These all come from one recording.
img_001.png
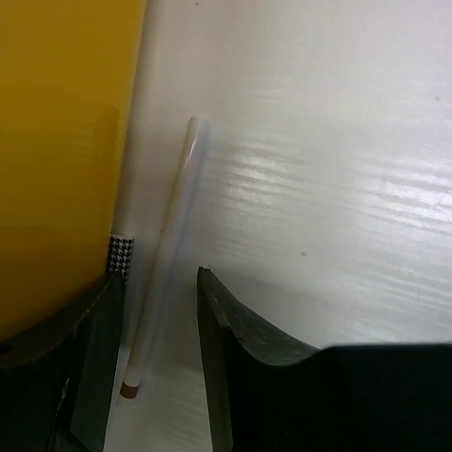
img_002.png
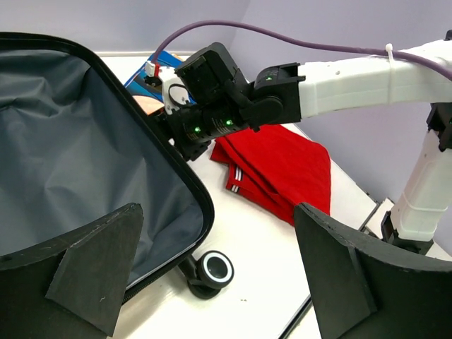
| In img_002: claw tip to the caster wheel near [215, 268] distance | 27.0 cm |
